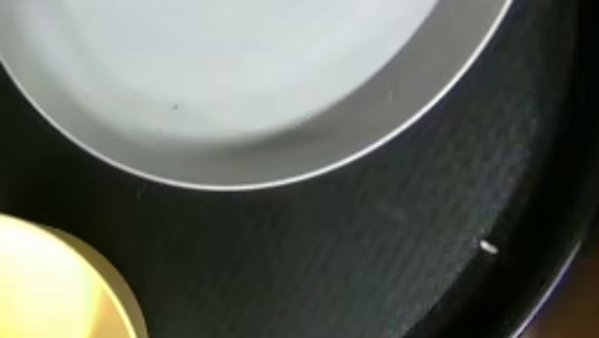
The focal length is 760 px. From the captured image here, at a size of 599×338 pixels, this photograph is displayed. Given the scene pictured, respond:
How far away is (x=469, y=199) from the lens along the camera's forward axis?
27.7cm

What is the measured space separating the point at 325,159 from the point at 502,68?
63 millimetres

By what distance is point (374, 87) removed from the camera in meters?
0.271

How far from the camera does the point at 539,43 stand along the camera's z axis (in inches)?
10.64

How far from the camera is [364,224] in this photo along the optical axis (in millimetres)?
280

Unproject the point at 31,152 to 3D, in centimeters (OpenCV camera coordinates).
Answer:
(-10.5, -0.7, 28.7)

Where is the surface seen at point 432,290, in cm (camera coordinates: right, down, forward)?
(4.5, 4.3, 28.0)

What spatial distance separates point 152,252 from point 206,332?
0.037 m

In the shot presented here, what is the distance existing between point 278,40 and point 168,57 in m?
0.039

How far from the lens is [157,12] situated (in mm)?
276

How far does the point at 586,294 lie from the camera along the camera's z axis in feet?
0.917

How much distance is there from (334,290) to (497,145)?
73 mm

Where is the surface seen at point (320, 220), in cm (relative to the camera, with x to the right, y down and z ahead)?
(0.6, 1.9, 28.1)

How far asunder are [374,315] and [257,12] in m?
0.115

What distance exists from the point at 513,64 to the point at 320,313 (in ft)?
0.346

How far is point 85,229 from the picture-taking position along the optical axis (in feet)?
0.946

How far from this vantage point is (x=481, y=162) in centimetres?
27.5

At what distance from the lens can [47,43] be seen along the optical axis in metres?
0.274
